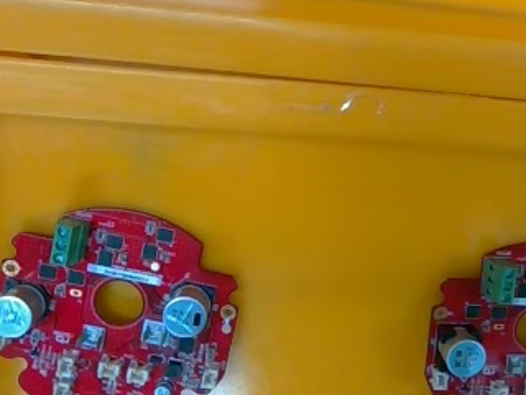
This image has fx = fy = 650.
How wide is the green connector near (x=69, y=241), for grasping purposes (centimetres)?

1.2cm

